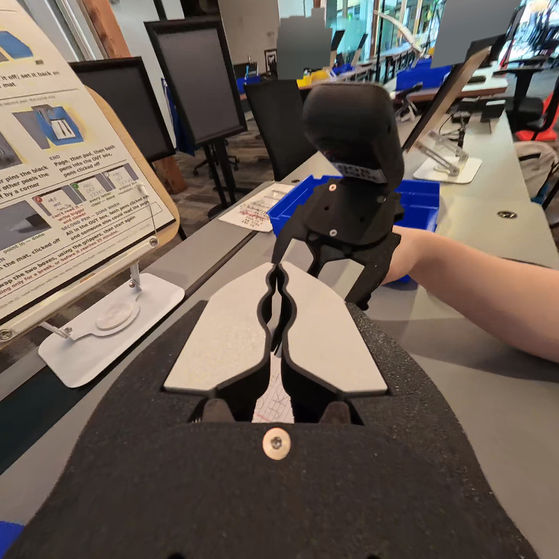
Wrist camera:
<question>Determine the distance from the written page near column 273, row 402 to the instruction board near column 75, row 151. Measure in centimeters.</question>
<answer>41.4cm</answer>
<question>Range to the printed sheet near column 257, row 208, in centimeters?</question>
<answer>71.3cm</answer>
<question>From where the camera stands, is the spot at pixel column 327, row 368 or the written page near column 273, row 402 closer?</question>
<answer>The spot at pixel column 327, row 368</answer>
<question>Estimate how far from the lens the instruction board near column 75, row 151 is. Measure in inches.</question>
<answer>12.1in</answer>
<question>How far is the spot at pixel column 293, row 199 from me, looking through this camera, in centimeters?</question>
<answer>53.5cm</answer>
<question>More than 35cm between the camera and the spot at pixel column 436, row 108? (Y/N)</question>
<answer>Y</answer>
